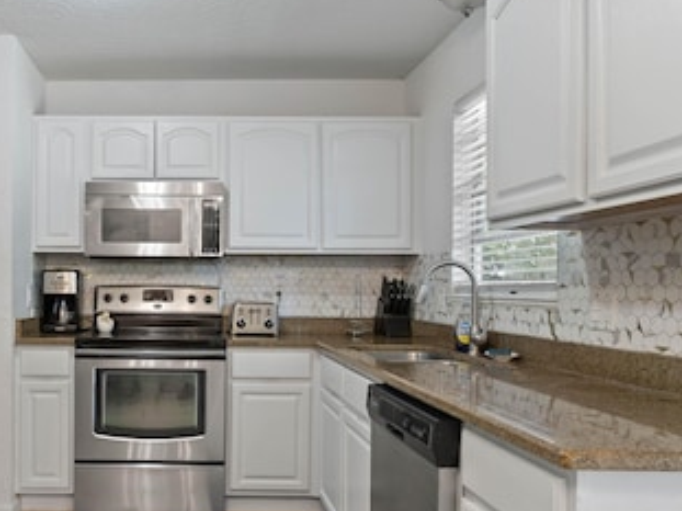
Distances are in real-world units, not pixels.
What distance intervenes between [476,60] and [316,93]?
1134mm

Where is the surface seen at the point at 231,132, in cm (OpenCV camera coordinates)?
(-62, -68, 347)

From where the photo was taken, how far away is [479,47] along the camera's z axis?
9.83ft

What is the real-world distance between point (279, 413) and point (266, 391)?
0.43 ft

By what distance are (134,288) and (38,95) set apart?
124cm

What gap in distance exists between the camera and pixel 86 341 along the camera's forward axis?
2937mm

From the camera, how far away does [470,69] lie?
3078mm

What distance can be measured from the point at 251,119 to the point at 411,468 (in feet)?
7.54

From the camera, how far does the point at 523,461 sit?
1.28m

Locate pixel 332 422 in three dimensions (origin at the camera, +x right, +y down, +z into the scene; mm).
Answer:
(-57, 770, 2902)

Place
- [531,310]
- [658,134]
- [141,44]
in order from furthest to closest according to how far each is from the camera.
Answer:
[141,44], [531,310], [658,134]

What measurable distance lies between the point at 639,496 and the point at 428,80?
275 centimetres

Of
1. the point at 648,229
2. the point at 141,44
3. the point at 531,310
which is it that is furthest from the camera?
the point at 141,44

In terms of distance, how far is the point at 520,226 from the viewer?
2113 mm

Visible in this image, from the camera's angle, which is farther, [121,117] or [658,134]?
[121,117]

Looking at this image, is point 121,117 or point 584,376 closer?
point 584,376

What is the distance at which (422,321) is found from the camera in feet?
11.7

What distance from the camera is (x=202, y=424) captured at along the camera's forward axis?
9.96 ft

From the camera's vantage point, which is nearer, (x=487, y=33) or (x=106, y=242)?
(x=487, y=33)

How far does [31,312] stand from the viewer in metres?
3.17

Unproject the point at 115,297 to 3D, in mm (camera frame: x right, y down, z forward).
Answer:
(-1324, 242, 3471)

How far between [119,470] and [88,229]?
51.0 inches

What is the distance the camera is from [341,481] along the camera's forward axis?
2703mm
